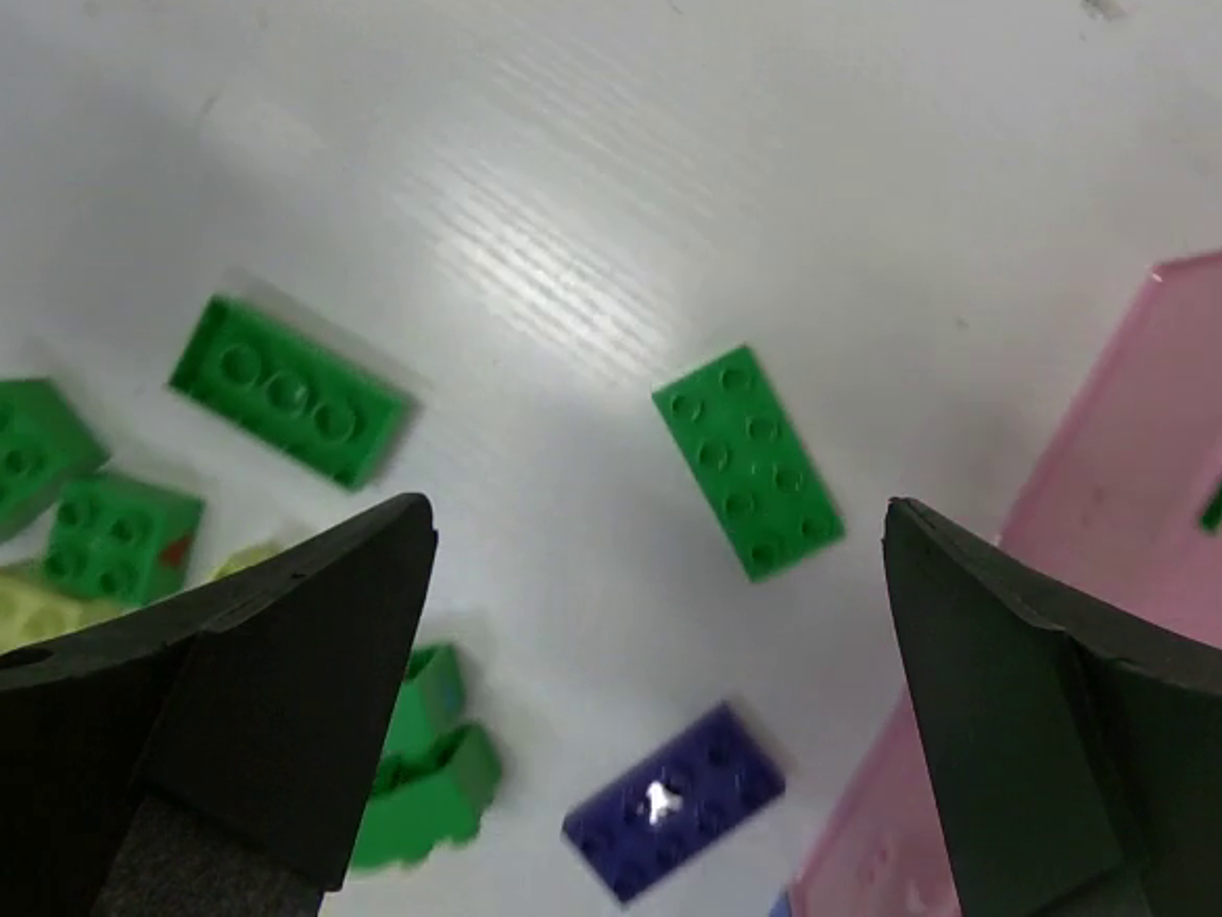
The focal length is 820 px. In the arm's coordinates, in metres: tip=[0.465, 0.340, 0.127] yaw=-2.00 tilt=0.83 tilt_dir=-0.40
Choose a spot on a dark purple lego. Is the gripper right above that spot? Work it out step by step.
Dark purple lego: at (707, 780)
Spot straight below the gripper: (680, 463)
Gap right in the image ≈ 0.008 m
Gap up in the image ≈ -0.096 m
Image right, in the arm's axes = (cos(yaw), sin(yaw)) = (cos(-2.00), sin(-2.00)) = (-0.416, -0.909)
Image up, in the arm's axes = (-sin(yaw), cos(yaw)) = (0.909, -0.416)
Move = gap right · image right + gap up · image up = 0.008 · (-0.416, -0.909) + (-0.096) · (0.909, -0.416) = (-0.091, 0.033) m
Goal = tip + move = (0.465, 0.340) + (-0.091, 0.033) = (0.374, 0.373) m
Length of the move = √((-0.091)² + 0.033²) = 0.097 m
Lined up (within 0.02 m)? 0.097 ≥ 0.02, so no
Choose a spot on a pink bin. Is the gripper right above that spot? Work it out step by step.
Pink bin: at (1177, 500)
Spot straight below the gripper: (680, 463)
Gap right in the image ≈ 0.110 m
Gap up in the image ≈ -0.002 m
Image right, in the arm's axes = (cos(yaw), sin(yaw)) = (cos(-2.00), sin(-2.00)) = (-0.416, -0.909)
Image up, in the arm's axes = (-sin(yaw), cos(yaw)) = (0.909, -0.416)
Move = gap right · image right + gap up · image up = 0.110 · (-0.416, -0.909) + (-0.002) · (0.909, -0.416) = (-0.048, -0.099) m
Goal = tip + move = (0.465, 0.340) + (-0.048, -0.099) = (0.417, 0.241) m
Length of the move = √((-0.048)² + (-0.099)²) = 0.110 m
Lined up (within 0.02 m)? 0.110 ≥ 0.02, so no
